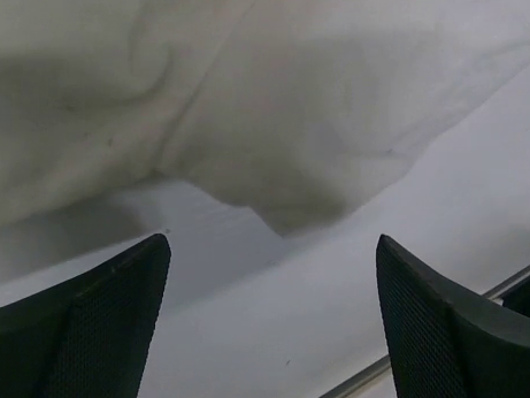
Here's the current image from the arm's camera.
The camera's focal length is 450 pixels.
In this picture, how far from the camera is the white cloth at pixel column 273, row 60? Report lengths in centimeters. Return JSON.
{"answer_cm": 14.7}
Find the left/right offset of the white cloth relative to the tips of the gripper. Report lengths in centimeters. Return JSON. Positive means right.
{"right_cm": 0.1}
